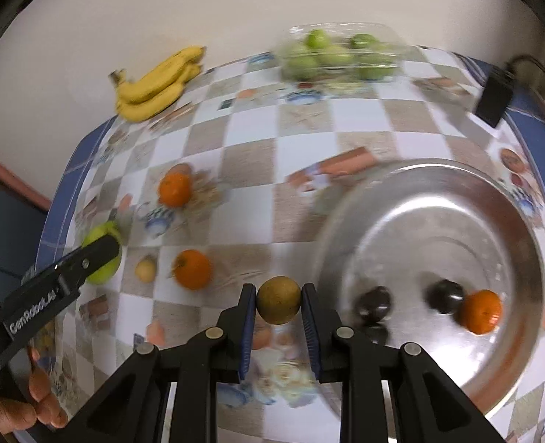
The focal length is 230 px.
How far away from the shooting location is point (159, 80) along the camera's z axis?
316 mm

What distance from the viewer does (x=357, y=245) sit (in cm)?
17.0

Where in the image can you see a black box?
(495, 93)

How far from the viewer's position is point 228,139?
264 millimetres

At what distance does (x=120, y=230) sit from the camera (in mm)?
268

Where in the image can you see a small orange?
[481,311]

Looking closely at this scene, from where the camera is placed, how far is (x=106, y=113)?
1.489ft

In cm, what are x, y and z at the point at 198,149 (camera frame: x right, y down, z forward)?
(-9.6, -9.5, 27.4)

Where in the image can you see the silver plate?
[498,215]

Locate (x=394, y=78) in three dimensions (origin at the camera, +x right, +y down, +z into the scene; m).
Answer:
(0.171, -0.206, 0.241)

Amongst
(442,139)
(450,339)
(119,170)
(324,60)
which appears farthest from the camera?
(119,170)

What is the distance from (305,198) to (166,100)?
33.4 cm

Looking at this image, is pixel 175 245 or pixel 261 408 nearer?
pixel 261 408

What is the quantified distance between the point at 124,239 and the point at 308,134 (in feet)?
0.880

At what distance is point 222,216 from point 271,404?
0.182 meters

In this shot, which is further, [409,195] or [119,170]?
[119,170]

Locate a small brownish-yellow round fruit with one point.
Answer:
(279, 300)

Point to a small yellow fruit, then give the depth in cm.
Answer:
(145,269), 20.7 cm

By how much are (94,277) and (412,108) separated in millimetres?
373

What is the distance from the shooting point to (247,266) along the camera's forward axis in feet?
0.646

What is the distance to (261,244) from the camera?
0.660ft

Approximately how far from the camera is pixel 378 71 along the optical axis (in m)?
0.227
